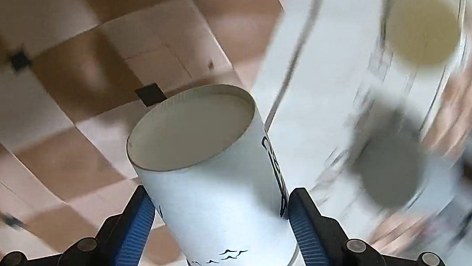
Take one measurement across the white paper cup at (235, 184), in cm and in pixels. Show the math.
Real size ≈ 5.1 cm
Edges: (164, 222), (276, 163)
Size in the image = √((276 − 164)² + (222 − 163)²) = 127 px
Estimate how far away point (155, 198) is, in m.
0.099
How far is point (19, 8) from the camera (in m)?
0.107
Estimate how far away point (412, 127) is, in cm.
25.7
